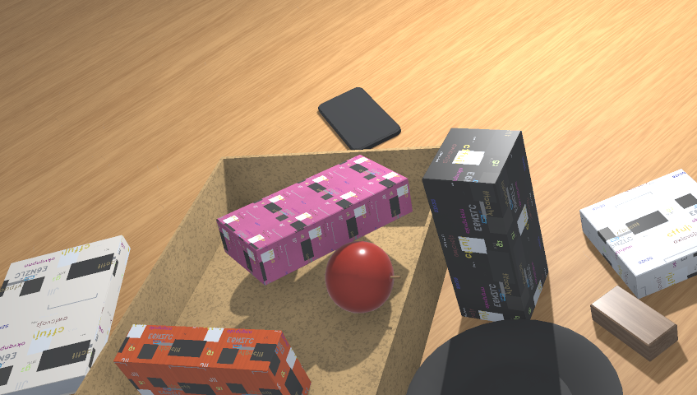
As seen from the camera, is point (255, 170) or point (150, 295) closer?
point (150, 295)

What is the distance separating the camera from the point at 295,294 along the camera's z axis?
36.61 inches

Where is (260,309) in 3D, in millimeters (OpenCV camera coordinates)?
(-96, 122, 927)

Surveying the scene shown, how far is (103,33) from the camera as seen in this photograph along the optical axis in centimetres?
167.8

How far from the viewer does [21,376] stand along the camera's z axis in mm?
921

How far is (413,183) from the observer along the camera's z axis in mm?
985

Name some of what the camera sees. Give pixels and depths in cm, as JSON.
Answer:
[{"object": "box", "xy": [487, 222], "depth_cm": 73.4}]

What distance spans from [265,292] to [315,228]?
145 mm

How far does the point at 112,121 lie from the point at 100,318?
1.649 ft

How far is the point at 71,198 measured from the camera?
1.226 meters

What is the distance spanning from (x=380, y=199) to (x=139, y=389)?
30.7cm

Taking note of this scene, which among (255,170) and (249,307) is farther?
(255,170)

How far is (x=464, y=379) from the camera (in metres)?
0.774

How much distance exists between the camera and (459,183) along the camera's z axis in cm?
71.8

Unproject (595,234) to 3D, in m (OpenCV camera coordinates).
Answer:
(0.247, 0.037, 0.845)

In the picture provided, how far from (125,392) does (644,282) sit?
52.4 centimetres

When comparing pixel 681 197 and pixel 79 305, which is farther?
pixel 79 305

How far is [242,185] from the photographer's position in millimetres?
1071
